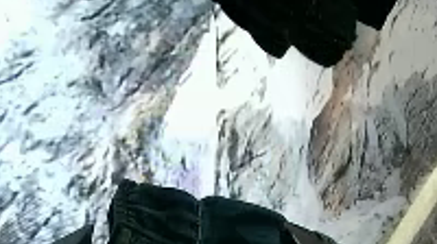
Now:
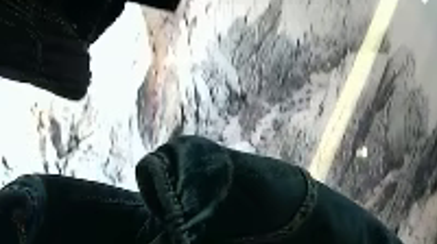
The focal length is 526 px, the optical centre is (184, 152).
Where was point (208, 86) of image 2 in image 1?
[378, 131]
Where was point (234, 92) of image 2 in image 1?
[401, 144]
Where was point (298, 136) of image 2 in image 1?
out of view
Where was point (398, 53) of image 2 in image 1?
out of view
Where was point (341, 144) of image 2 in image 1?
out of view
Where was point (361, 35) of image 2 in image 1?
out of view
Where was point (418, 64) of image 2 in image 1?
out of view
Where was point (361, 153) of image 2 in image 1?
out of view
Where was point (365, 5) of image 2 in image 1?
out of view
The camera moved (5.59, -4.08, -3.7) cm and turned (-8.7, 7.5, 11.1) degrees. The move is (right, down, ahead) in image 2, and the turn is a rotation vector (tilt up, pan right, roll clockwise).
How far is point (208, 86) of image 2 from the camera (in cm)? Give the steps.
Same point in image 1: (378, 131)
Lens distortion: small
Corrected for the turn = (378, 131) rotated by (8.7, -7.5, -11.1) degrees = (292, 22)
Parallax in x = 292 - 208 = 84 px
Pixels from centre = 292 - 184 = 108 px
Depth = (focal length * move right - pixels from centre * move ahead) / parallax = (526 * 5.59 - 108 * (-3.7)) / 84 = (2940.34 - (-399.6)) / 84 = 3339.94 / 84 = 39.8 cm
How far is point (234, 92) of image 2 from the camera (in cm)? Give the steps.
Same point in image 1: (401, 144)
Lens distortion: small
Corrected for the turn = (401, 144) rotated by (8.7, -7.5, -11.1) degrees = (315, 31)
Parallax in x = 315 - 234 = 81 px
Pixels from centre = 315 - 184 = 131 px
Depth = (focal length * move right - pixels from centre * move ahead) / parallax = (526 * 5.59 - 131 * (-3.7)) / 81 = (2940.34 - (-484.7)) / 81 = 3425.04 / 81 = 42.3 cm
